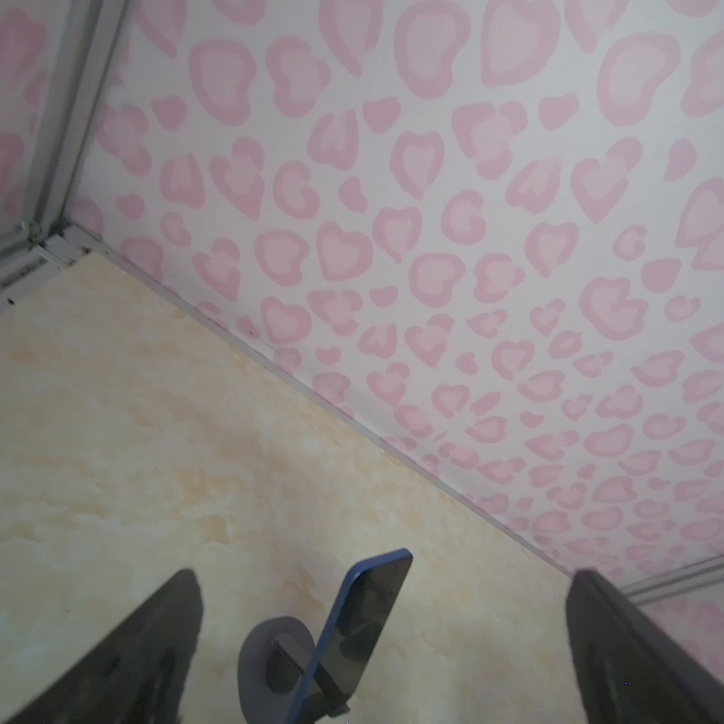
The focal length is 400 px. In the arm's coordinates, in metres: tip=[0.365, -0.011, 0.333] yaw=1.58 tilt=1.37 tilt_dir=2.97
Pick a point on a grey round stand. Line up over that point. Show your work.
Grey round stand: at (267, 687)
Spot straight below the gripper: below the image
Offset right in the image ~ 0.157 m
Offset up in the image ~ 0.053 m
Image right, in the arm's axes = (cos(yaw), sin(yaw)) = (cos(1.58), sin(1.58)) = (-0.009, 1.000)
Image up, in the arm's axes = (-sin(yaw), cos(yaw)) = (-1.000, -0.009)
Move = offset right * image right + offset up * image up = 0.157 * (-0.009, 1.000) + 0.053 * (-1.000, -0.009) = (-0.054, 0.157) m
Target = tip + move = (0.365, -0.011) + (-0.054, 0.157) = (0.311, 0.146) m
Distance to move = sqrt((-0.054)**2 + 0.157**2) = 0.166 m
Lined up before the move (within 0.02 m)? 0.166 >= 0.02, so no
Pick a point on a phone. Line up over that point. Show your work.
Phone: at (368, 594)
Spot straight below the gripper: below the image
Offset right in the image ~ 0.145 m
Offset up in the image ~ 0.082 m
Image right, in the arm's axes = (cos(yaw), sin(yaw)) = (cos(1.58), sin(1.58)) = (-0.009, 1.000)
Image up, in the arm's axes = (-sin(yaw), cos(yaw)) = (-1.000, -0.009)
Move = offset right * image right + offset up * image up = 0.145 * (-0.009, 1.000) + 0.082 * (-1.000, -0.009) = (-0.083, 0.144) m
Target = tip + move = (0.365, -0.011) + (-0.083, 0.144) = (0.282, 0.133) m
Distance to move = sqrt((-0.083)**2 + 0.144**2) = 0.166 m
Lined up before the move (within 0.02 m)? 0.166 >= 0.02, so no
